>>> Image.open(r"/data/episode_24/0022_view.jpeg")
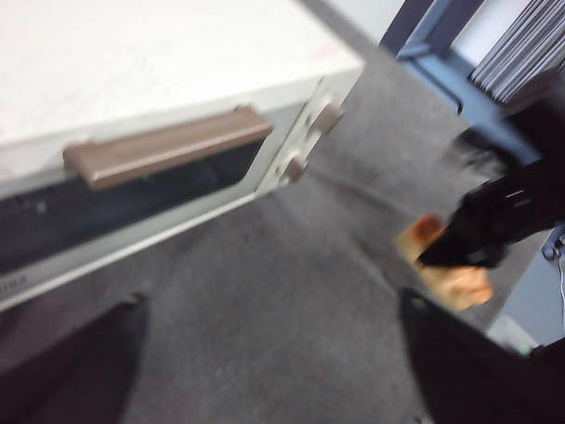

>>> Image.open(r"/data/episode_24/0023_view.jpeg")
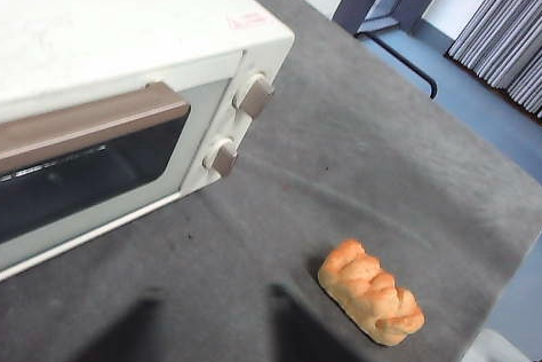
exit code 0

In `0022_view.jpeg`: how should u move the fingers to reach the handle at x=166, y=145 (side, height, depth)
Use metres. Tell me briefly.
Estimate: 0.063 m left, 0.016 m up and 0.134 m forward.

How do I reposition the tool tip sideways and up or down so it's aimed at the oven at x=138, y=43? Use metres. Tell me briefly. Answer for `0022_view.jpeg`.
The move is 0.088 m left and 0.071 m up.

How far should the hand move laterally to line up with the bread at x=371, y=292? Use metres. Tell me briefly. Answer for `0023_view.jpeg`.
About 0.144 m right, I think.

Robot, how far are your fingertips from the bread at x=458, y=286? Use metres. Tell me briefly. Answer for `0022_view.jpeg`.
The gap is 0.382 m.

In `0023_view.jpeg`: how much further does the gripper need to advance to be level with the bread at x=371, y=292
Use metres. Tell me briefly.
It's 0.319 m.

